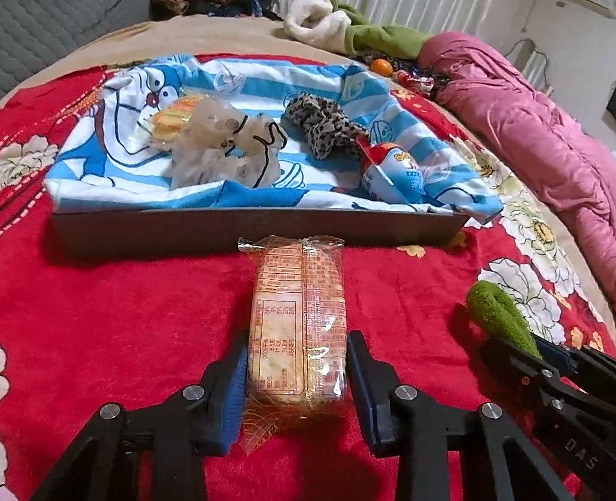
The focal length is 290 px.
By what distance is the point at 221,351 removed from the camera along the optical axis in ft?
0.41

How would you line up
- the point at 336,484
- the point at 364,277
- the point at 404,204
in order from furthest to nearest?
1. the point at 404,204
2. the point at 364,277
3. the point at 336,484

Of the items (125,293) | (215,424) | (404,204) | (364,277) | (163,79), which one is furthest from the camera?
(163,79)

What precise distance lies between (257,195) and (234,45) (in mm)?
650

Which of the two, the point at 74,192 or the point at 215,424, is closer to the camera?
the point at 215,424

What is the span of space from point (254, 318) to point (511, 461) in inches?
3.99

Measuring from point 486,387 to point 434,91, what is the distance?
73.5 centimetres

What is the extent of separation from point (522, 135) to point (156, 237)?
0.68m

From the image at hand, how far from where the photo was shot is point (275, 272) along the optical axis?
0.411 feet

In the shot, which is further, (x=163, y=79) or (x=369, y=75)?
(x=369, y=75)

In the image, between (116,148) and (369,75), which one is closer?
(116,148)

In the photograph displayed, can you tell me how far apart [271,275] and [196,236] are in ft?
0.19

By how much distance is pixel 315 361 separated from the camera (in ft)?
0.33

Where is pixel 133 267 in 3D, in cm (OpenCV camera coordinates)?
(-9.9, 0.9, 14.3)

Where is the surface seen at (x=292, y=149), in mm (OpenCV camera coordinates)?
(-14, -93, 257)

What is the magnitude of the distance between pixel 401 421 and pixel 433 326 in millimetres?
109

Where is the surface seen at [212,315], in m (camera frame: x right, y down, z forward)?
(-0.048, 0.032, 0.137)

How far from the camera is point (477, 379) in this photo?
0.14m

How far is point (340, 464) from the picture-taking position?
97 mm

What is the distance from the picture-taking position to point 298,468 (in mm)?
93

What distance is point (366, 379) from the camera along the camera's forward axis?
0.281ft

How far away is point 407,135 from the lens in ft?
0.90

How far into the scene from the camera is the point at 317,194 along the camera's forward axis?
0.557ft
